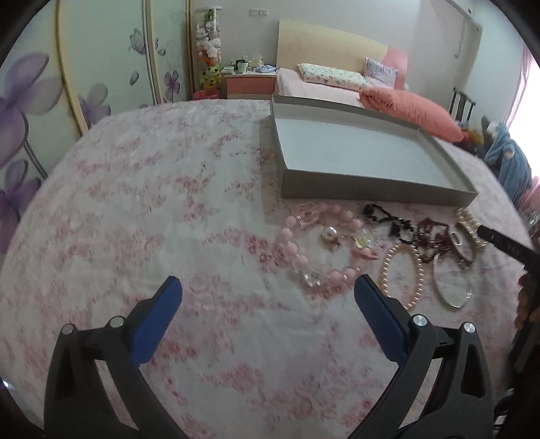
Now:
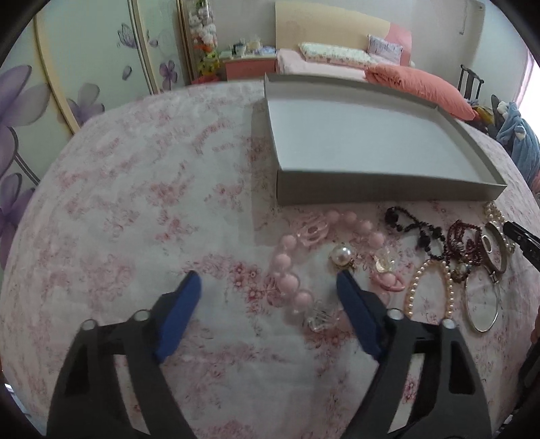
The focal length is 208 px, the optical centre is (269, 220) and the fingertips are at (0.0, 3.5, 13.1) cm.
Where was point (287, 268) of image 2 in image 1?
[290, 239]
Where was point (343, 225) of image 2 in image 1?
[330, 214]
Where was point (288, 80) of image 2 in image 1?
[291, 102]
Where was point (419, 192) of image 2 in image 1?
[394, 194]
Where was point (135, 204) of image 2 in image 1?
[162, 191]
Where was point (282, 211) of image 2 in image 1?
[285, 202]
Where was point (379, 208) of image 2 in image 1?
[359, 204]
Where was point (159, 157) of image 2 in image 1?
[181, 156]
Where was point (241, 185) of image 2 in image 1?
[252, 182]
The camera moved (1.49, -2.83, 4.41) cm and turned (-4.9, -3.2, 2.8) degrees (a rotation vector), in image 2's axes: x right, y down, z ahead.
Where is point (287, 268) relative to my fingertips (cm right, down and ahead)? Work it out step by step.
Match in image 1: (290, 239)
Lens distortion: small
With the camera's turn undone = (290, 239) rotated by (4.9, 3.2, -2.8) degrees = (302, 220)
Parallax in y = 220 - 268 = -48 px
Pixels from centre = 220 - 220 = 0 px
Depth = (focal length * move down - pixels from centre * move ahead) / parallax = (208 * (-2.83) - 0 * 4.41) / (-48) = (-588.64 - 0) / (-48) = -588.64 / (-48) = 12.3 cm
Right of the camera = (x - centre x) * depth / focal length = (287 - 269) * 12.3 / 208 = 1.1 cm
Down from the camera = (y - centre y) * depth / focal length = (268 - 220) * 12.3 / 208 = 2.8 cm
Offset = (right, down, depth) - fingertips = (1.1, 2.8, 12.3) - (0.0, 3.5, 13.1) = (1.1, -0.7, -0.8) cm
Between the fingers? yes
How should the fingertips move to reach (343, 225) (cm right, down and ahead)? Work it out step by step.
Match in image 1: (330, 214)
Lens distortion: small
With the camera's turn undone = (330, 214) rotated by (4.9, 3.2, -2.8) degrees = (342, 192)
Parallax in y = 192 - 225 = -33 px
Pixels from centre = 192 - 220 = -28 px
Depth = (focal length * move down - pixels from centre * move ahead) / parallax = (208 * (-2.83) - (-28) * 4.41) / (-33) = (-588.64 - (-123.48)) / (-33) = -465.16 / (-33) = 14.1 cm
Right of the camera ≈ 5.3 cm
Down from the camera ≈ 0.4 cm
Offset = (right, down, depth) - fingertips = (5.3, 0.4, 14.1) - (0.0, 3.5, 13.1) = (5.3, -3.1, 1.0) cm
Between the fingers? no
